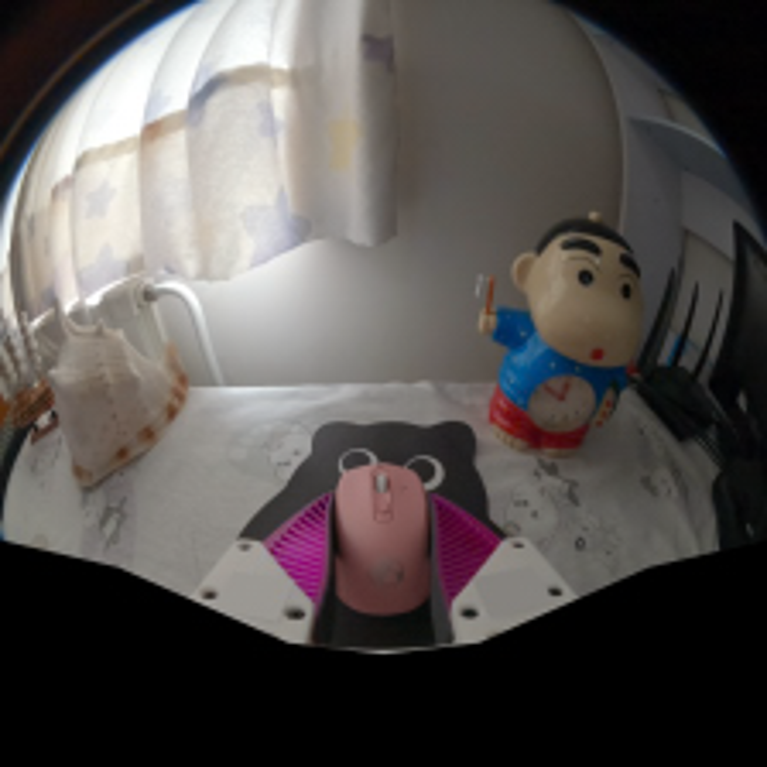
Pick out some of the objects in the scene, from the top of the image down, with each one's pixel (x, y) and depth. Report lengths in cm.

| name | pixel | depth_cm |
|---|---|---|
| cartoon boy figurine clock | [563, 374] | 21.5 |
| black mouse pad | [443, 457] | 26.3 |

